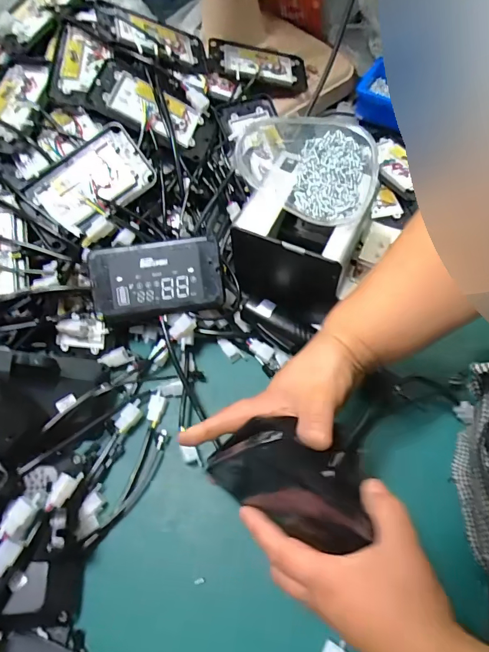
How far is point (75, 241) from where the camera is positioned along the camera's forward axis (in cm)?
50.8

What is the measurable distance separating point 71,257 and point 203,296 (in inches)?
6.64

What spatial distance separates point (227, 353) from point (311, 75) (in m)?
0.502

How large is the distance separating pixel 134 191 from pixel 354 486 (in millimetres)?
408

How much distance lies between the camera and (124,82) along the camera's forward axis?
53.7cm

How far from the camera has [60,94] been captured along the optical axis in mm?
534

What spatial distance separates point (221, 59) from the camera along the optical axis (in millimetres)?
643

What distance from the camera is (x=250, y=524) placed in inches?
12.65

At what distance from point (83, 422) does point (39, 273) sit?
0.618ft

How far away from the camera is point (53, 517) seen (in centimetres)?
40.2

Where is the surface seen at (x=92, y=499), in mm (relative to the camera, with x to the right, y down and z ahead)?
(-164, 187, 450)

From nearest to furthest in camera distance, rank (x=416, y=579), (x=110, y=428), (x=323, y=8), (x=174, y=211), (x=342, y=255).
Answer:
(x=416, y=579) → (x=342, y=255) → (x=110, y=428) → (x=174, y=211) → (x=323, y=8)

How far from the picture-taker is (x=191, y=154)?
21.59 inches

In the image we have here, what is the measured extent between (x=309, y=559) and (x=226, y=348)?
27.1cm

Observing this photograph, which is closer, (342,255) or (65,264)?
(342,255)

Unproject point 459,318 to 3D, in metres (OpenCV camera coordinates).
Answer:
(0.171, -0.006, 0.332)

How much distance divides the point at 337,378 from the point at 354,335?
0.043 meters

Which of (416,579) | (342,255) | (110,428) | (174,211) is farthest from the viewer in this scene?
(174,211)

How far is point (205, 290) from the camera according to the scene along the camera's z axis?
492 millimetres

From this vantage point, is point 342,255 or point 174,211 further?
point 174,211

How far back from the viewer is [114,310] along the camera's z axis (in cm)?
49.0

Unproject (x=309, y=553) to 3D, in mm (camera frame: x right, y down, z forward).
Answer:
(46, 161, 296)

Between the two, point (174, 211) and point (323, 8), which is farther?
point (323, 8)
